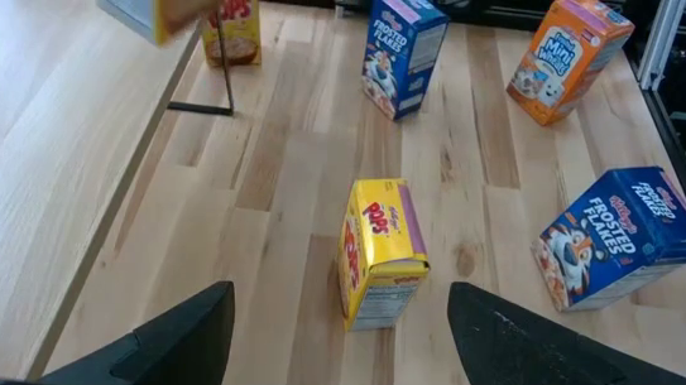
<question>What lateral offset separates the blue cereal box at (628, 232) from the gripper's fingertips in m?</question>
<answer>0.222m right</answer>
<question>How much further along its pointing direction must the tool tip go to reach the level of the blue cereal box at (628, 232) in m?</question>
<answer>0.182m</answer>
